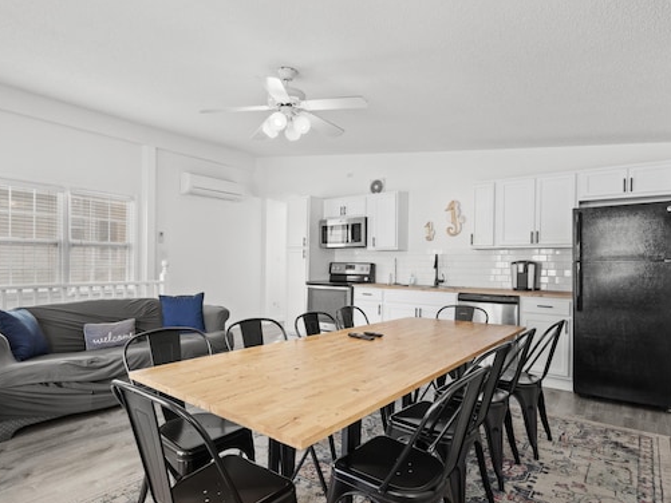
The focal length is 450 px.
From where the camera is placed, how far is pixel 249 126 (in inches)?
198

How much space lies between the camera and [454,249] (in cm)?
567

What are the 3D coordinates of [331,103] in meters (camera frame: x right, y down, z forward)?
(-0.03, -0.99, 3.04)

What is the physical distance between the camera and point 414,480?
1620mm

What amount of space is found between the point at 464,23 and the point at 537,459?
8.65 feet

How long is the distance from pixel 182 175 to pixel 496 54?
409 cm

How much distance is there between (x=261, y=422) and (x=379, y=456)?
23.8 inches

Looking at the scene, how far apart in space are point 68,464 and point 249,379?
5.38 feet

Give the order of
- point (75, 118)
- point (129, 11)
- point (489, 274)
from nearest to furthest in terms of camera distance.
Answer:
point (129, 11)
point (75, 118)
point (489, 274)

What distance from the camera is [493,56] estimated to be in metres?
2.90

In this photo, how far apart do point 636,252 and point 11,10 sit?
4919 mm

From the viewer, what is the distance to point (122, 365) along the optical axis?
3641 mm

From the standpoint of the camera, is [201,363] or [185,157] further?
[185,157]

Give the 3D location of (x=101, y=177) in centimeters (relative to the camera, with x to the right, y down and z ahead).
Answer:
(-257, -81, 491)

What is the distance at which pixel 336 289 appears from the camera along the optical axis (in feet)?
20.1

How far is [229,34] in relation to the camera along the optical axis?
9.18 feet

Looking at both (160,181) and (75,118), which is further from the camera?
(160,181)

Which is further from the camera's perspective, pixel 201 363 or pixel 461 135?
pixel 461 135

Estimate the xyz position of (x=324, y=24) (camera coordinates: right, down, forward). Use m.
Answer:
(-0.06, -1.31, 2.62)

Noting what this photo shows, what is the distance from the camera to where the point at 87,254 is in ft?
15.9

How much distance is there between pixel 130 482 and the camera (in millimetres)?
2484

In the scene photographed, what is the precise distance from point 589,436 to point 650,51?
2.55 m

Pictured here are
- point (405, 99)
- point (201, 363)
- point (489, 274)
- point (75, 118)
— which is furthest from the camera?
point (489, 274)
